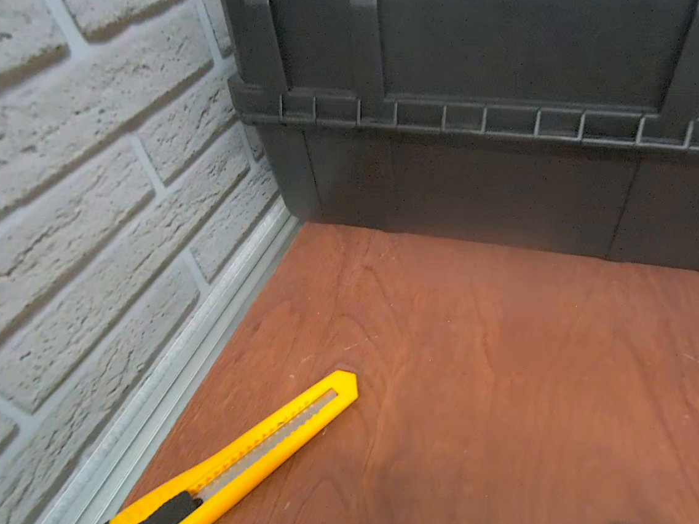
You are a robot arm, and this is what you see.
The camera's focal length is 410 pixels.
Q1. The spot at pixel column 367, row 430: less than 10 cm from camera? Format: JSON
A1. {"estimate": false}

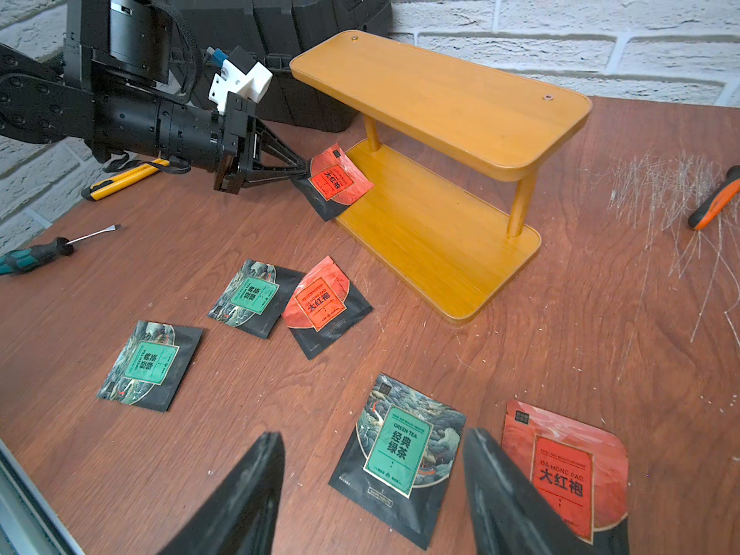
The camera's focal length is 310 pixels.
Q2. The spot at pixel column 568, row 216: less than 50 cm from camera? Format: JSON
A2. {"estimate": true}

